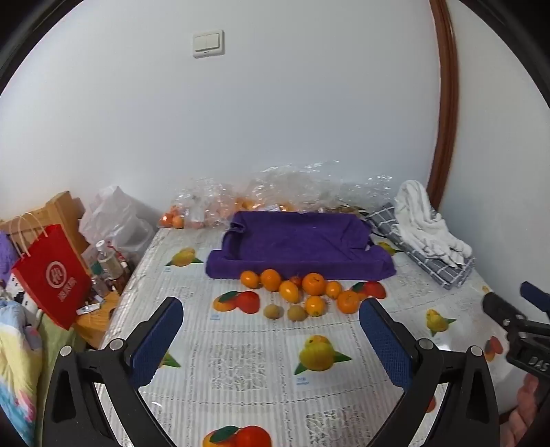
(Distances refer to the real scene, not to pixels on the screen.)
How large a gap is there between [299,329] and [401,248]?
0.354 metres

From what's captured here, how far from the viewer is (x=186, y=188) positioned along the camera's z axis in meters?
0.556

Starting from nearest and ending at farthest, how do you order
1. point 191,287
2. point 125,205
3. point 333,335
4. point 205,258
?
point 333,335 < point 191,287 < point 205,258 < point 125,205

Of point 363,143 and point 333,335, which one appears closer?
point 333,335

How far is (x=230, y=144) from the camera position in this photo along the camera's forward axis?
560 millimetres

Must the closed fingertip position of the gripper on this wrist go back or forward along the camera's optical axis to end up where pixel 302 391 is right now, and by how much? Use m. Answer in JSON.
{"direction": "forward", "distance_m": 0.090}

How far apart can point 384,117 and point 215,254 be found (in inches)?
24.60

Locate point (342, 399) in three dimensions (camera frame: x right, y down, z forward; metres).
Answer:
(0.091, 0.208, 0.205)

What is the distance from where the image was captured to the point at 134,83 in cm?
40.4

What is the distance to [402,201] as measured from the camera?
1.782 feet

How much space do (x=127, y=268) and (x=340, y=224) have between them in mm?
637

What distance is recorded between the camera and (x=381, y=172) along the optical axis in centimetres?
62.1

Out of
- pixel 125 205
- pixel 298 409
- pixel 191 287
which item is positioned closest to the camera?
pixel 298 409

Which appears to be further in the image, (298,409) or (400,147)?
(400,147)

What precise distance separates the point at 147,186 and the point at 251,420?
0.697 meters

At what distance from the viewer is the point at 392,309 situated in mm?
326

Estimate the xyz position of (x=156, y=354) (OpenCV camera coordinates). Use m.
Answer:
(-0.050, 0.050, 0.072)

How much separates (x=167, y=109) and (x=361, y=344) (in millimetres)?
723

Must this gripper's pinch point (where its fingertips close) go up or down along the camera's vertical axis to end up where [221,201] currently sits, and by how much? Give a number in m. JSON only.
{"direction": "up", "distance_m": 0.134}

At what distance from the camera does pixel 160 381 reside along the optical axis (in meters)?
0.216

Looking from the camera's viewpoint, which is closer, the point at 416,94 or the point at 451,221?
the point at 416,94

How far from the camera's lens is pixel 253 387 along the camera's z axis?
0.226 m

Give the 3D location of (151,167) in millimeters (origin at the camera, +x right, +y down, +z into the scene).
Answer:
(-387, -229, 573)

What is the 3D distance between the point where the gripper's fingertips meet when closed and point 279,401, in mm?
188

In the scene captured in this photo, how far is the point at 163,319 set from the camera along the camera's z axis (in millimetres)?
83

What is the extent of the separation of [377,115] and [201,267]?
650mm

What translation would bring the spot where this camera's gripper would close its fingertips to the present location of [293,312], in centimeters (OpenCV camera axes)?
(3.3, 8.0, 18.6)
